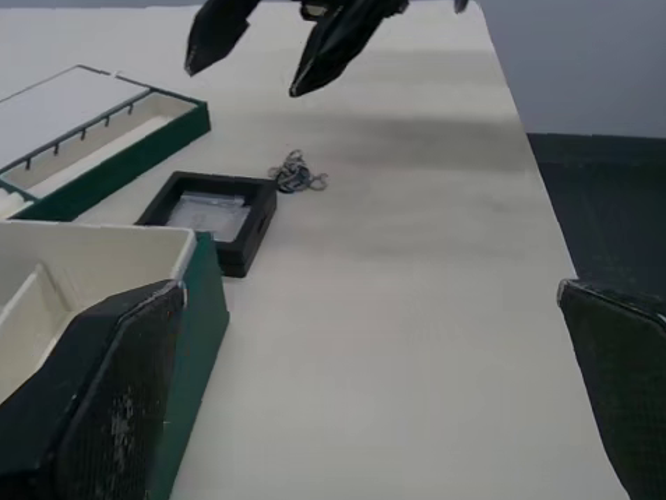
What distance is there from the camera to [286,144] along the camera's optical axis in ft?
1.326

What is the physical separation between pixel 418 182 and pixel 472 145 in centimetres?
6.2

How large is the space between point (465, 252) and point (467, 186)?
6.5cm

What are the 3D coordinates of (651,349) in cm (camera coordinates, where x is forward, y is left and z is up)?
(7.5, -4.3, -1.3)

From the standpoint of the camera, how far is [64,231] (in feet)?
0.789

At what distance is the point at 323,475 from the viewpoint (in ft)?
0.703

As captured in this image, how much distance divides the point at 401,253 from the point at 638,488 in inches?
9.24

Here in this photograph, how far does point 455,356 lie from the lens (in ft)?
0.835

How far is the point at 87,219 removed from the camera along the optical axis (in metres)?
0.345

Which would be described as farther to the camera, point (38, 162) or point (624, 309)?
point (38, 162)

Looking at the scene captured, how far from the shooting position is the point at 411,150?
39.3 centimetres

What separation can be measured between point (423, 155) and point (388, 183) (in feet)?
0.138

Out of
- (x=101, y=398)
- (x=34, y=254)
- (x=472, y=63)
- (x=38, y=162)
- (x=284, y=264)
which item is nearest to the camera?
(x=101, y=398)

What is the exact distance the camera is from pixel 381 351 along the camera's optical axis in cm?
25.9

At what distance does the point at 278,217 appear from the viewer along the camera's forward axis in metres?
0.340

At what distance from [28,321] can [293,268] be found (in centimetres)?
13.1

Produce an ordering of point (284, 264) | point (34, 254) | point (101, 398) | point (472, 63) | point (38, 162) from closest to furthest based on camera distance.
point (101, 398) → point (34, 254) → point (284, 264) → point (38, 162) → point (472, 63)

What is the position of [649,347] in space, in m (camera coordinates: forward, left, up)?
(0.075, -0.043, -0.013)

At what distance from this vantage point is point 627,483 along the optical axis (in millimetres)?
81

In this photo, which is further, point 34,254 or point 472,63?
point 472,63

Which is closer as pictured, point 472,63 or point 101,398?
point 101,398

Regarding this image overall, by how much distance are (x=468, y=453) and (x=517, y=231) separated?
0.147m

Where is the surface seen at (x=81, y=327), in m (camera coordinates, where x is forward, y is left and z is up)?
(0.072, 0.033, -0.010)
